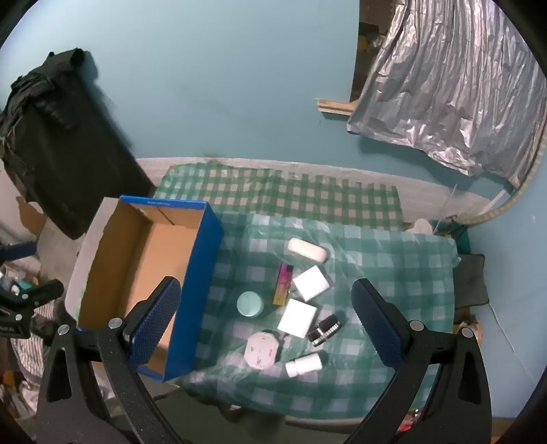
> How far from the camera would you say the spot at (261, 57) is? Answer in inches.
19.7
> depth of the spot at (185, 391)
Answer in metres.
0.286
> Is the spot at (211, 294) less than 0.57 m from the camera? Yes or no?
Yes
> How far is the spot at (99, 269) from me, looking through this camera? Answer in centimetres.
33.3
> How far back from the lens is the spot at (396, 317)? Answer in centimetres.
7.0
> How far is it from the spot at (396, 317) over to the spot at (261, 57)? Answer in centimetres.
69.3
